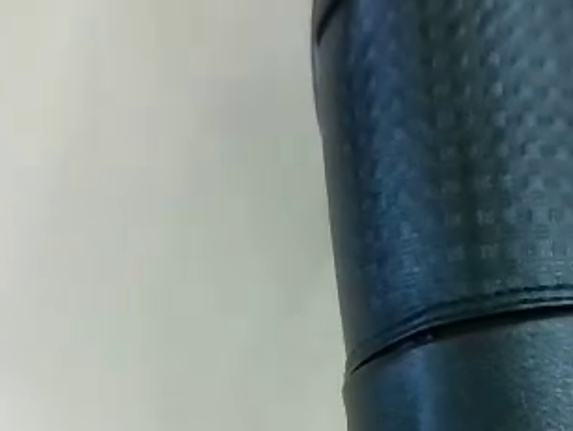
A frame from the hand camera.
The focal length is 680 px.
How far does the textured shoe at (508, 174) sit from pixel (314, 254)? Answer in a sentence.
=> Going straight from pixel (314, 254) to the textured shoe at (508, 174) covers 188 mm.
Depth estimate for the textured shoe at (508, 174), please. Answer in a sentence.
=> The camera sees the textured shoe at (508, 174) at a depth of 98 mm.
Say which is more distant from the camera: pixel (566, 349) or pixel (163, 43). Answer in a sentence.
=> Comparing pixel (566, 349) with pixel (163, 43), the object at greater depth is pixel (163, 43).
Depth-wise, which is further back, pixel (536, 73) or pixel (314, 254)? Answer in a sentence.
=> When pixel (536, 73) and pixel (314, 254) are compared by camera distance, the farther is pixel (314, 254).
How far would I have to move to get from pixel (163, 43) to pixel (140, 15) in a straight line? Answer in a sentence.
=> Between pixel (163, 43) and pixel (140, 15), the distance is 15 mm.
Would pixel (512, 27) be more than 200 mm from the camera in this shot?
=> no
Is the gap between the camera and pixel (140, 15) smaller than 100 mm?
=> no
